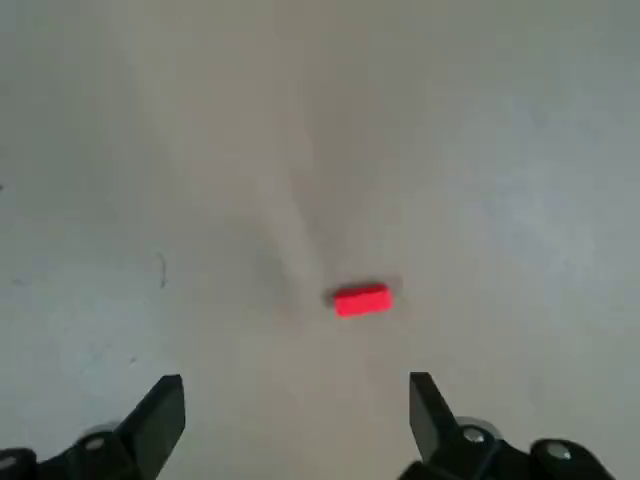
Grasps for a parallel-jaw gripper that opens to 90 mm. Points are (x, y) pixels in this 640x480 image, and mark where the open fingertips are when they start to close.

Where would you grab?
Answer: [[355, 269], [365, 323]]

